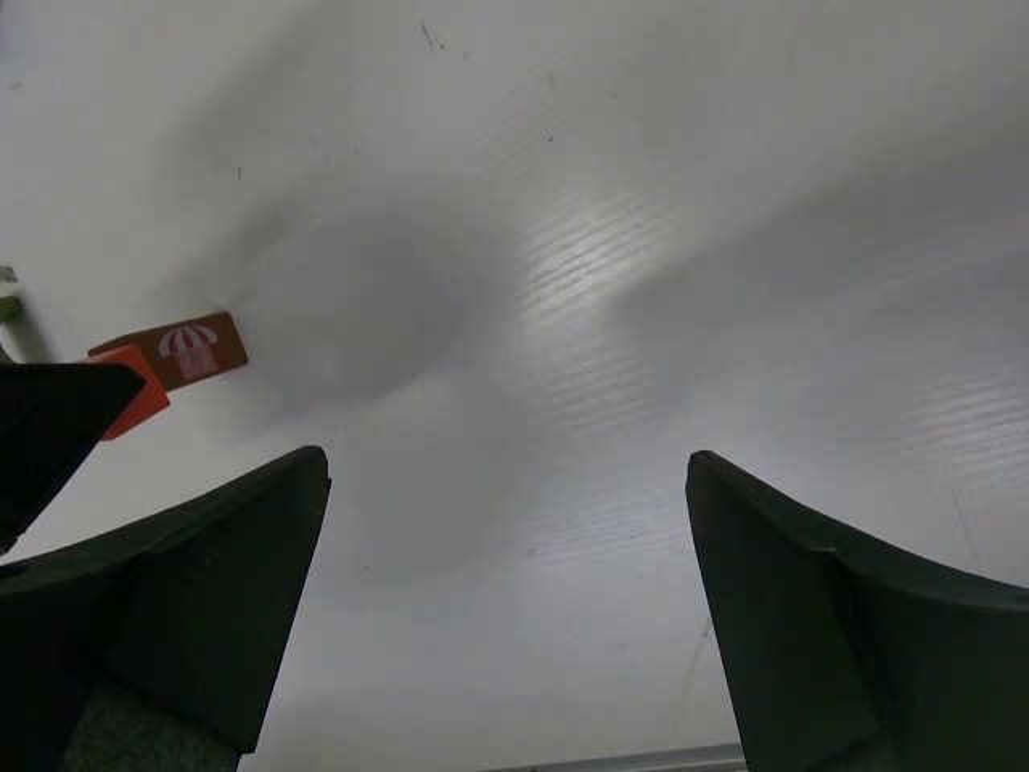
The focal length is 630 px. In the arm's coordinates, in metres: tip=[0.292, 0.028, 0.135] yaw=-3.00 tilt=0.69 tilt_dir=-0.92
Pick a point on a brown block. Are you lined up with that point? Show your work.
Brown block: at (187, 353)
Spot straight below the gripper: (628, 352)
Error right in the image ≈ -0.205 m
Error up in the image ≈ -0.011 m
Image right, in the arm's axes = (cos(yaw), sin(yaw)) = (cos(-3.00), sin(-3.00)) = (-0.990, -0.141)
Image up, in the arm's axes = (-sin(yaw), cos(yaw)) = (0.141, -0.990)
Move = error right · image right + error up · image up = -0.205 · (-0.990, -0.141) + (-0.011) · (0.141, -0.990) = (0.201, 0.040) m
Goal = tip + move = (0.292, 0.028) + (0.201, 0.040) = (0.493, 0.068) m
Distance to move = √(0.201² + 0.040²) = 0.205 m
Lined up (within 0.02 m)? 0.205 ≥ 0.02, so no
